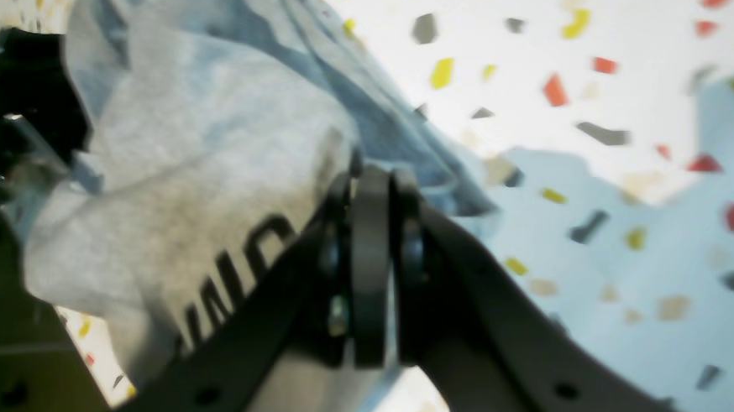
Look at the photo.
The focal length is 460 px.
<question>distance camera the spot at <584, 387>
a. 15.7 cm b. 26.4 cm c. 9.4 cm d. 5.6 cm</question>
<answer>d. 5.6 cm</answer>
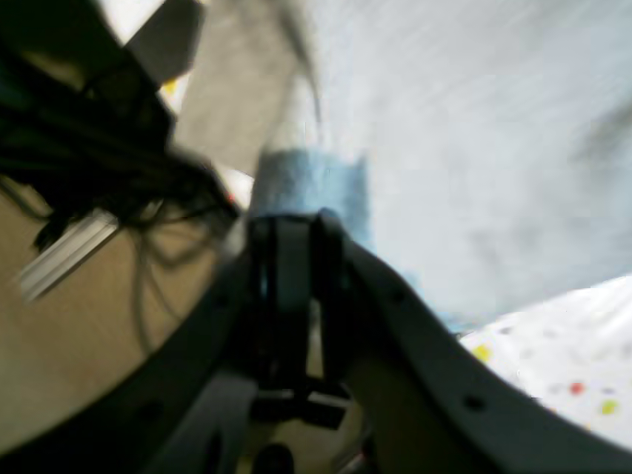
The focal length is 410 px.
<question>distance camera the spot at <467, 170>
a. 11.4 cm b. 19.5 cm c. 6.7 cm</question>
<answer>b. 19.5 cm</answer>
